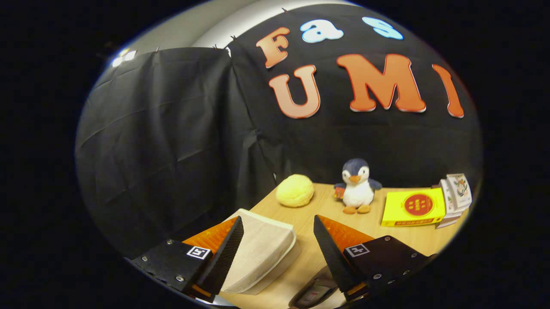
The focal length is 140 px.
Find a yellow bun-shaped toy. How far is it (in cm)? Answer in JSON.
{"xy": [294, 189], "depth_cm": 58.8}
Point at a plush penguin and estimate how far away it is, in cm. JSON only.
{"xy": [359, 186], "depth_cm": 46.2}
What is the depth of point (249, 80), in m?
0.878
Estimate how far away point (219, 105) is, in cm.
87.0
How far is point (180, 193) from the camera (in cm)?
68.1
